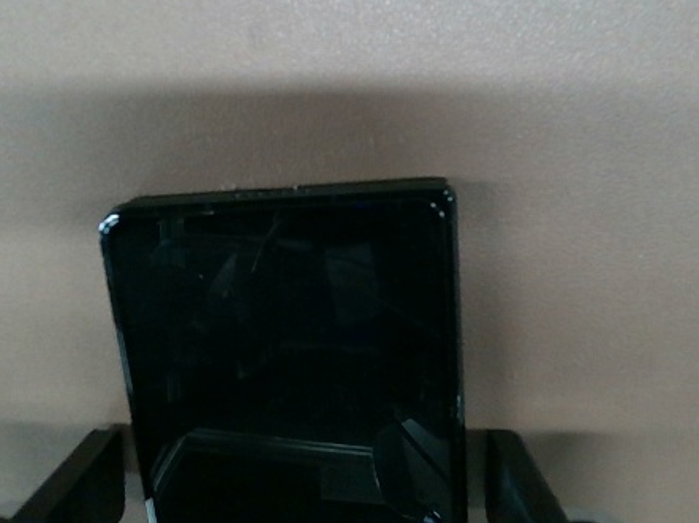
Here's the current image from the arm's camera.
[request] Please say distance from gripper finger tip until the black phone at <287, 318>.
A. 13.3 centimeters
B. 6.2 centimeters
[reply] B. 6.2 centimeters
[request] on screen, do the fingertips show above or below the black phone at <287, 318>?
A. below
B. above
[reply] A. below
